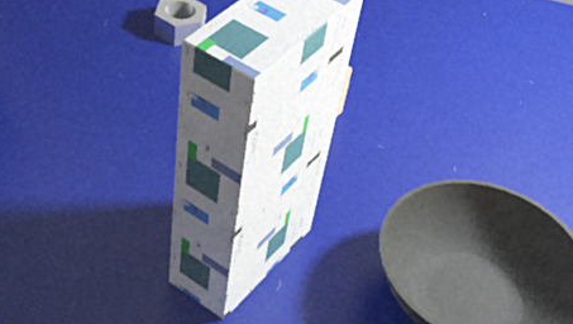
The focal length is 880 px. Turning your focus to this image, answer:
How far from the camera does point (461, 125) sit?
2.266 feet

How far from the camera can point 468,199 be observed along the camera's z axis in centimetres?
59.2

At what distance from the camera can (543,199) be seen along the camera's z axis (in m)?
0.646

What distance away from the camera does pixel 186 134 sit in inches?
17.93

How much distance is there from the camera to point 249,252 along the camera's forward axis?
51.5 centimetres

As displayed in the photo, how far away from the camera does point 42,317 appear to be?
1.707 ft

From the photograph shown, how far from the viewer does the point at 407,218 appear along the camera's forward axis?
0.577 meters

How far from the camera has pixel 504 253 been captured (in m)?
0.591

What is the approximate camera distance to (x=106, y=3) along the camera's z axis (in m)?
0.746
